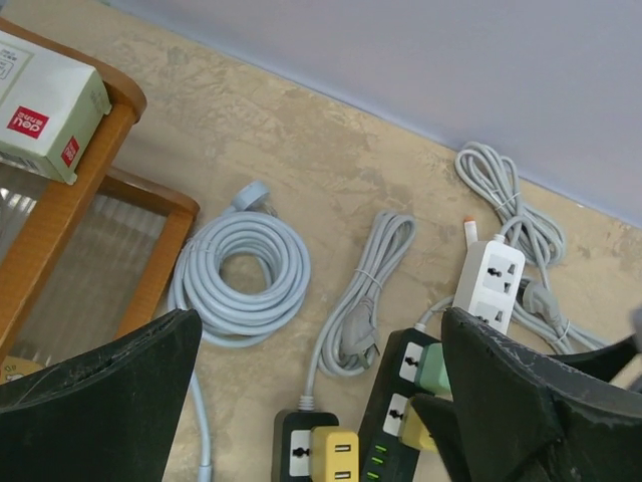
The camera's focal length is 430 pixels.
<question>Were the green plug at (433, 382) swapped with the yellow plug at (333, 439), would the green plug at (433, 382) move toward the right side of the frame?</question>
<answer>no</answer>
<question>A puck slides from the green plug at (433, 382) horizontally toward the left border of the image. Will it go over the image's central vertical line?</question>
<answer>yes</answer>
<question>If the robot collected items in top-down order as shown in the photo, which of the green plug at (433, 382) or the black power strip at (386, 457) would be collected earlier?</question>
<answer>the green plug</answer>
